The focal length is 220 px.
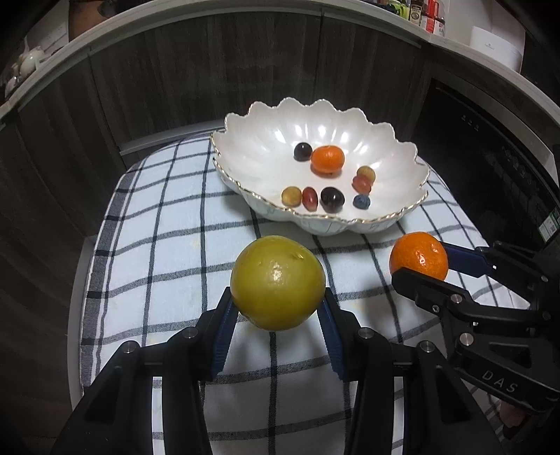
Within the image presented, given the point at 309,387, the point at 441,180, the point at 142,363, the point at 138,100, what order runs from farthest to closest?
the point at 138,100 > the point at 441,180 > the point at 309,387 > the point at 142,363

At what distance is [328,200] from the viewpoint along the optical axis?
238 mm

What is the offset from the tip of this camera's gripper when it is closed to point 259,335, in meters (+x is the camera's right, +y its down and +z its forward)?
(-0.015, 0.048, 0.042)

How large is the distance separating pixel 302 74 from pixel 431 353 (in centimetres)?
61.8

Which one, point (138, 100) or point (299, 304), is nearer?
point (299, 304)

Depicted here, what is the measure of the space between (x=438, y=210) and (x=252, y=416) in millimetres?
356

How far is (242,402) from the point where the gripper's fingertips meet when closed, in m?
0.101

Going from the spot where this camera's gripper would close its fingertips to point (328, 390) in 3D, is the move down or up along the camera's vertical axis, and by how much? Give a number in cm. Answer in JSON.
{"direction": "down", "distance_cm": 9.0}

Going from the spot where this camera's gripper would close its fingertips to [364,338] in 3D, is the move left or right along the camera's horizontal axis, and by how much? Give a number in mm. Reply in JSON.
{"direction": "right", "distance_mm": 34}

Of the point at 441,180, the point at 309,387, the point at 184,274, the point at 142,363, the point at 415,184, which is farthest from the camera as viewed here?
the point at 441,180

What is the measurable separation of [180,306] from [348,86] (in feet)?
2.180

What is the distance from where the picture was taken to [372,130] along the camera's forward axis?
304 mm

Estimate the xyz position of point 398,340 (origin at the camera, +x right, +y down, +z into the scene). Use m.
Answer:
(0.115, 0.097, 0.165)

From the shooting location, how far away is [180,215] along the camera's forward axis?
243 mm

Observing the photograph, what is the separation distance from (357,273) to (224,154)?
0.672 ft

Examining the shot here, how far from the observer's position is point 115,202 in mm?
247

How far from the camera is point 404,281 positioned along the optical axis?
11.4 cm

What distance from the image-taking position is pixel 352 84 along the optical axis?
0.482 metres

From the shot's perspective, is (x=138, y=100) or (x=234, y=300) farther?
(x=138, y=100)

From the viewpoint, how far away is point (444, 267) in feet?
0.363

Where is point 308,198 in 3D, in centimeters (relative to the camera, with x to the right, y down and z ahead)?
(3.5, -4.6, 24.3)

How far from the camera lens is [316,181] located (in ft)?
0.924

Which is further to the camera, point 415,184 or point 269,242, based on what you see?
point 415,184

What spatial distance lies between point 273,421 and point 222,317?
0.381 ft

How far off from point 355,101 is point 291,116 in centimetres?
36.8

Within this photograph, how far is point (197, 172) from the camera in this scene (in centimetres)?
29.2

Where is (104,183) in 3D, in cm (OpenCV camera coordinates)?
(-58.4, -18.6, 53.7)
